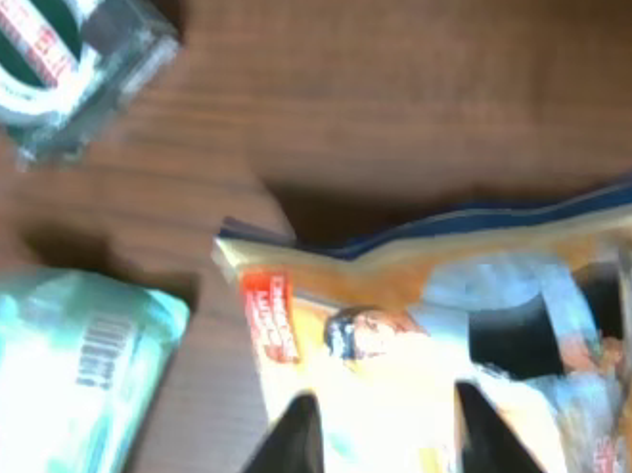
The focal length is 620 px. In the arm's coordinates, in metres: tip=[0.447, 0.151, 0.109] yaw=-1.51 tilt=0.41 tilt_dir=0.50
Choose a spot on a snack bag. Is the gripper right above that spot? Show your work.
Snack bag: at (495, 295)
Going straight down, the gripper lands at: (419, 320)
Gap right in the image ~ 0.020 m
Gap up in the image ~ 0.006 m
Image right, in the arm's axes = (cos(yaw), sin(yaw)) = (cos(-1.51), sin(-1.51)) = (0.061, -0.998)
Image up, in the arm's axes = (-sin(yaw), cos(yaw)) = (0.998, 0.061)
Move = gap right * image right + gap up * image up = 0.020 * (0.061, -0.998) + 0.006 * (0.998, 0.061) = (0.007, -0.020) m
Goal = tip + move = (0.447, 0.151) + (0.007, -0.020) = (0.454, 0.131) m
Distance to move = sqrt(0.007**2 + (-0.020)**2) = 0.021 m
Lined up (within 0.02 m)? 0.021 >= 0.02, so no
